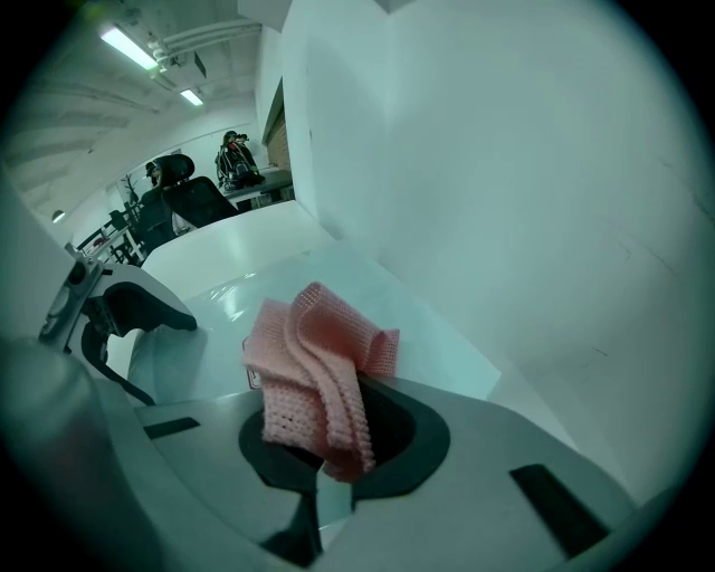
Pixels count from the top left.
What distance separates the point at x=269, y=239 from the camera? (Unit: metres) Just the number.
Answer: 0.377
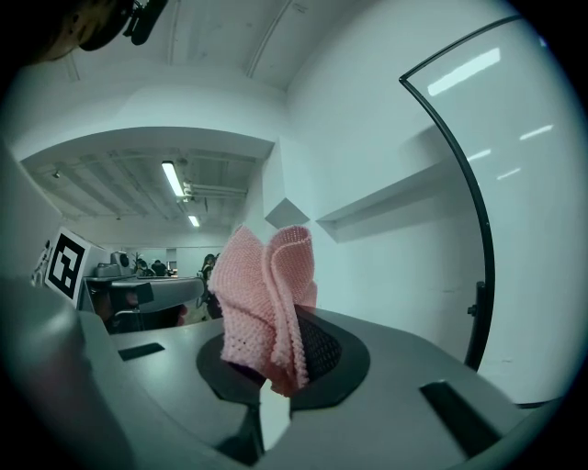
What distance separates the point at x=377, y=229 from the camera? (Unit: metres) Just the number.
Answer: 0.648
